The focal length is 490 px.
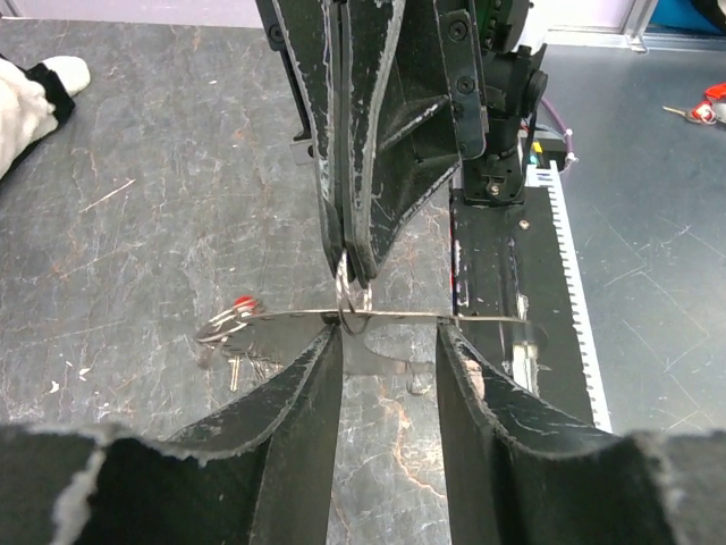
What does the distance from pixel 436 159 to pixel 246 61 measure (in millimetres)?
647

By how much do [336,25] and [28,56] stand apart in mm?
813

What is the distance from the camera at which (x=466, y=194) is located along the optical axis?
1.817 feet

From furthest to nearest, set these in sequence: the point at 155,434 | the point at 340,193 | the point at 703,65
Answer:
the point at 703,65, the point at 155,434, the point at 340,193

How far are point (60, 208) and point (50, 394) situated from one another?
22.7 cm

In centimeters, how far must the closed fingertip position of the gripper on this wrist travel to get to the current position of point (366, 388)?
29.3

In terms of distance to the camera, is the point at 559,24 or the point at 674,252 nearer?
the point at 674,252

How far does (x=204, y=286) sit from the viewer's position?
0.497 m

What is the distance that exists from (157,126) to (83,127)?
0.303ft

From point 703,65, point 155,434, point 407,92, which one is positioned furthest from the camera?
point 703,65

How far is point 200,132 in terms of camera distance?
0.635m

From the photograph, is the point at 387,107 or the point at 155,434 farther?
the point at 155,434

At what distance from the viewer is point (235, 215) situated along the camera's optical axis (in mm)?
552

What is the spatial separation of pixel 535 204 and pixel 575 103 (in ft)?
0.698

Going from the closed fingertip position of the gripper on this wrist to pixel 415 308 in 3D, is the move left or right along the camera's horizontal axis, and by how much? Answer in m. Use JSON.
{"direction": "right", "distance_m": 0.044}

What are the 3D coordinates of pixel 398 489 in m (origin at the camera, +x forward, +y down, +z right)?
(0.381, 0.170, 0.028)

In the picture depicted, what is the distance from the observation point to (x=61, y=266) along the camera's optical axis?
0.517 m

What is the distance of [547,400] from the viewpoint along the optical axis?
0.415m

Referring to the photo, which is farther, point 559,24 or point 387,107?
point 559,24

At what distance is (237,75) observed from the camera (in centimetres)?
70.8

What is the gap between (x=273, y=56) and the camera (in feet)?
2.414

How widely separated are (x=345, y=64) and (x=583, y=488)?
121mm

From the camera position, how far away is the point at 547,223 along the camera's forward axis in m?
0.533

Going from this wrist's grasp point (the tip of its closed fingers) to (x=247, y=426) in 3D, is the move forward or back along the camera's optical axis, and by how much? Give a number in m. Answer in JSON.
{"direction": "back", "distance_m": 0.071}

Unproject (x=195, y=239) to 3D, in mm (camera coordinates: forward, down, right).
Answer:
(534, -36, -178)

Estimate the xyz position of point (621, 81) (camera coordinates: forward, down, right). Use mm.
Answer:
(686, -278, 375)

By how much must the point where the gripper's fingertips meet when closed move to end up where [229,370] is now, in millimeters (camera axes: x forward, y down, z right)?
(296, 69, -126)
